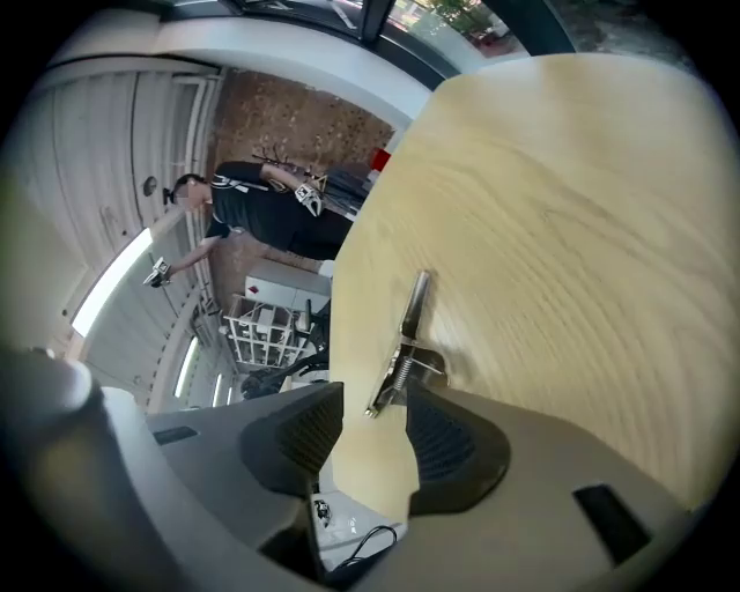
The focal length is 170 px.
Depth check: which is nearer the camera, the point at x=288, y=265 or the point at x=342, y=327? the point at x=342, y=327
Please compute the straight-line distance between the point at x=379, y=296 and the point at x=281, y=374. roughly 47.0 in
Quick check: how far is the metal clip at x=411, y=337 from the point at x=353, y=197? roughly 91.6 in
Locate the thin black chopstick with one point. I can't spot any thin black chopstick.
